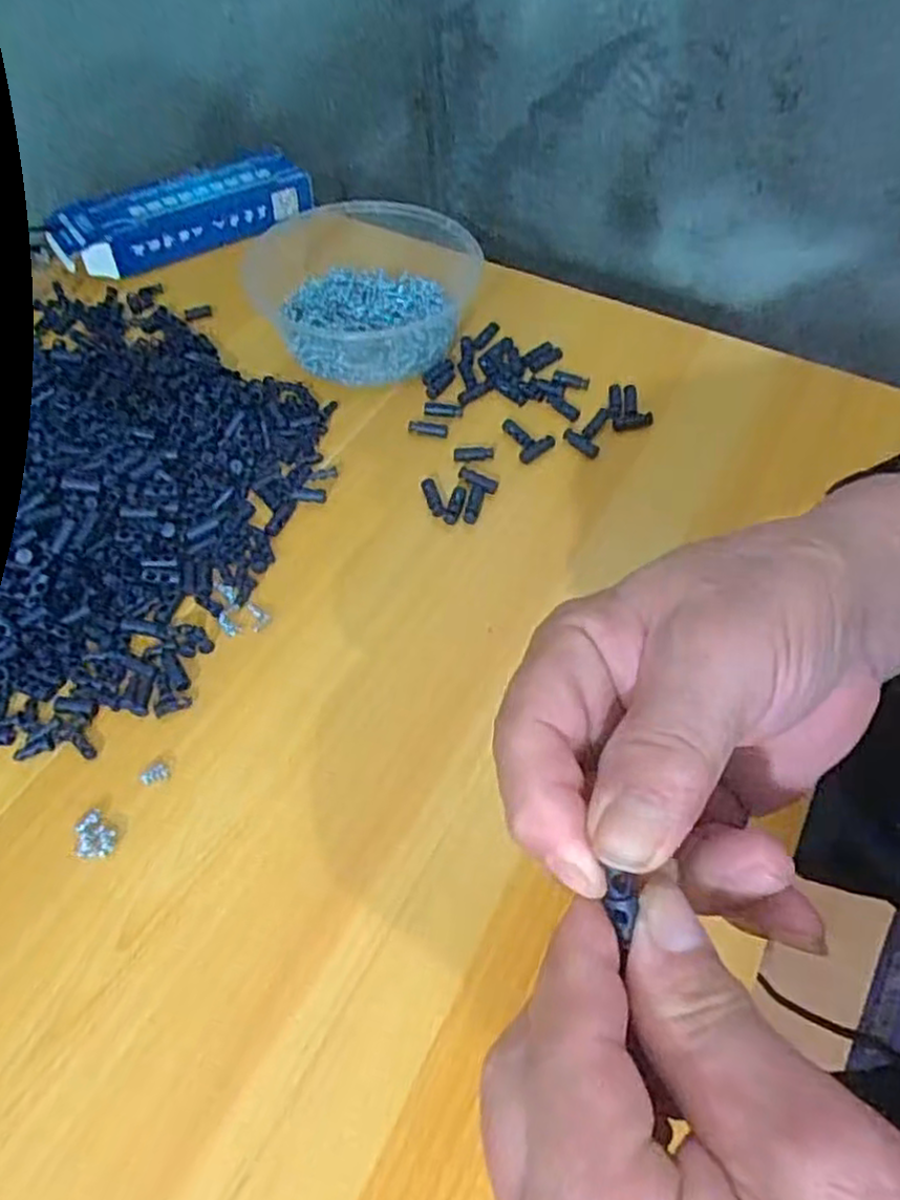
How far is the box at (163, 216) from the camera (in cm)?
55.0
